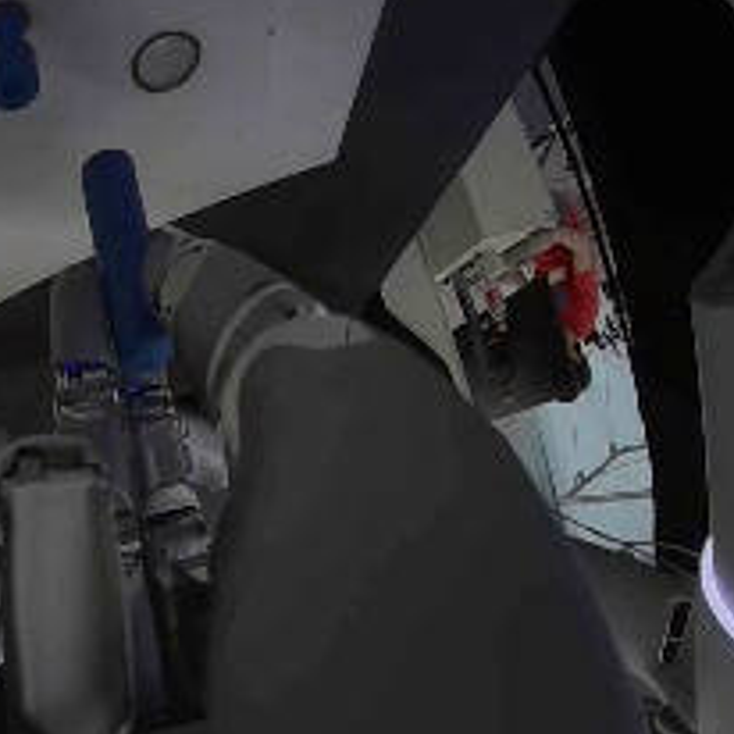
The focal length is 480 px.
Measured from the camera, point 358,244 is 42 centimeters away.
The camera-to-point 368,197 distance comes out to 33 centimeters.
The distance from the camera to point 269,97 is 18 centimeters.
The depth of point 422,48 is 21 centimeters.
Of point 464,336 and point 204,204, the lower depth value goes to point 204,204.
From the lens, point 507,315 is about 185 centimeters away.
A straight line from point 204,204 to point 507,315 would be 174 centimeters long.
